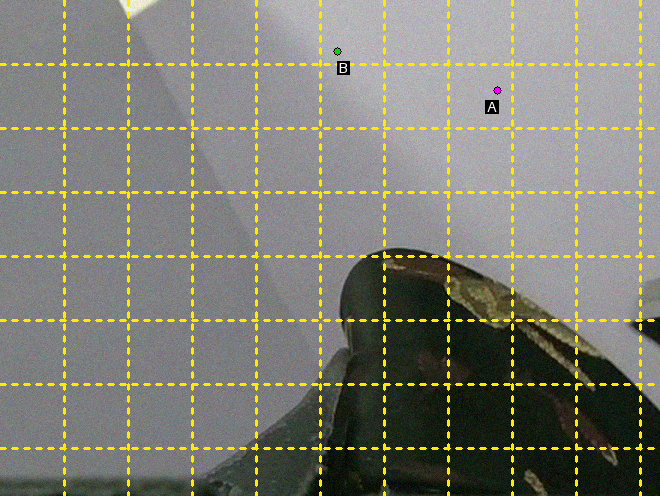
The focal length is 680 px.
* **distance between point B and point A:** 19 centimetres
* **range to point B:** 75 centimetres
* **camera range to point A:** 67 centimetres
